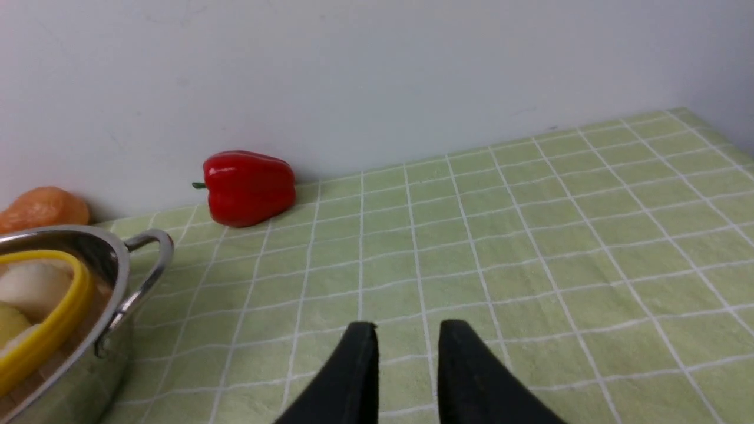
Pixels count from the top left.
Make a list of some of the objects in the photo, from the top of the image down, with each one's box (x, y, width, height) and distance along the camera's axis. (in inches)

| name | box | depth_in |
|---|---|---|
| red bell pepper | [193, 150, 103, 78] | 20.7 |
| metal pot | [0, 226, 173, 198] | 12.9 |
| yellow ring | [0, 250, 96, 148] | 12.4 |
| beige round object | [0, 261, 71, 62] | 15.5 |
| beige round object | [0, 302, 31, 48] | 14.4 |

